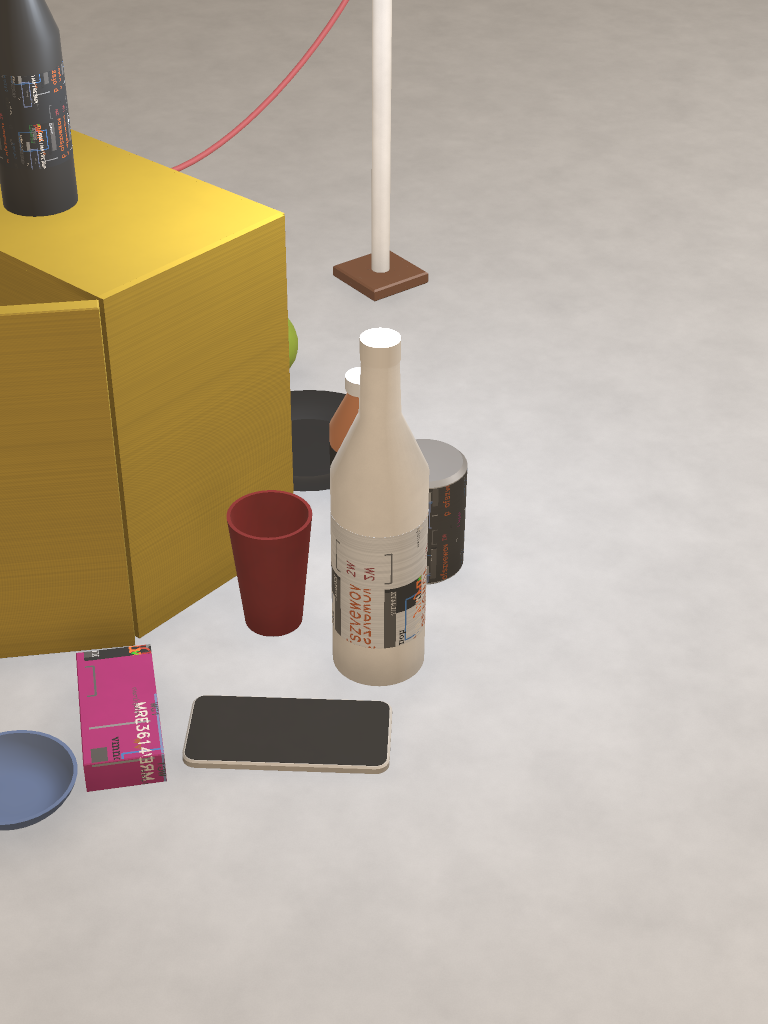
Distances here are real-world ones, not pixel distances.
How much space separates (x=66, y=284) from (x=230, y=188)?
93.7 cm

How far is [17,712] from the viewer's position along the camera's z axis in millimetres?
1274

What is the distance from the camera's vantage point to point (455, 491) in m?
1.362

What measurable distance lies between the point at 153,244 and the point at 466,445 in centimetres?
46.3

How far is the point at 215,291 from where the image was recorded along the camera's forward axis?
1.253m

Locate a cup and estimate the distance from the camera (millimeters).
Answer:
(271, 559), 1295 millimeters

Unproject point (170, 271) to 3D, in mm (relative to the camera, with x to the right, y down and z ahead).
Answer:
(-160, -181, 1206)

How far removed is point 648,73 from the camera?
2441 millimetres

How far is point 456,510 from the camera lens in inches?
54.14

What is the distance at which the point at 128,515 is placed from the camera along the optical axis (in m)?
1.277

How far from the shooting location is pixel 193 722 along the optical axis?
1.254 meters

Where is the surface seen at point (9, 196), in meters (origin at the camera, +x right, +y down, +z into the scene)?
(-0.297, -0.250, 1.274)

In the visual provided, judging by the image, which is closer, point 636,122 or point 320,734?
point 320,734

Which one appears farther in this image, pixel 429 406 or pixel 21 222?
pixel 429 406

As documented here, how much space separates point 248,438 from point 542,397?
0.423 meters

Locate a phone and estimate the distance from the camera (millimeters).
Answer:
[288, 734], 1244 millimeters

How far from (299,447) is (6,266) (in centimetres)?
34.1

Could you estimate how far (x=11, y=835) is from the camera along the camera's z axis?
1168 millimetres

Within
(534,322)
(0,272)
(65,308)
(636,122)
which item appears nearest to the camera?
(65,308)
